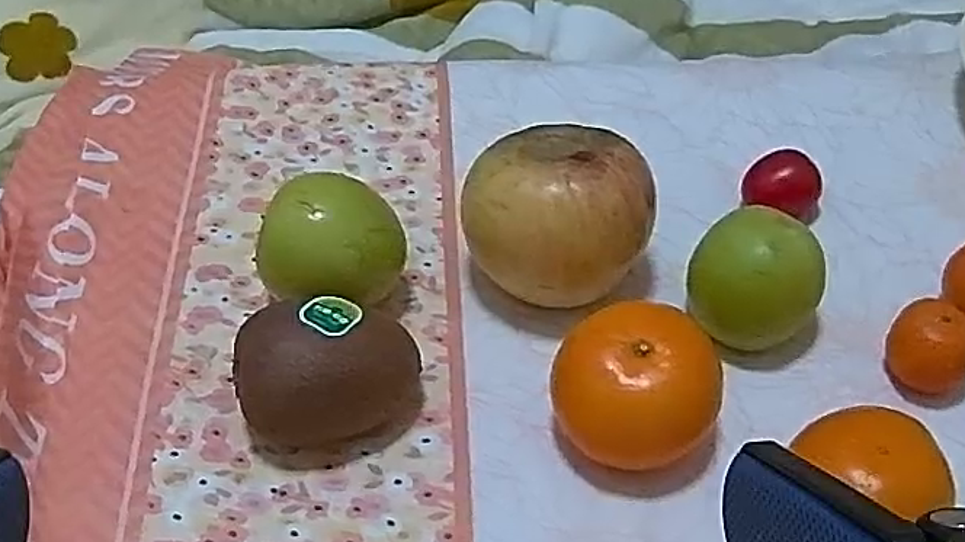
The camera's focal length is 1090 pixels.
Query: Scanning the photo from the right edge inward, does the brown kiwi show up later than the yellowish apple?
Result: yes
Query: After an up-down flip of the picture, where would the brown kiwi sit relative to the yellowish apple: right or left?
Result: left
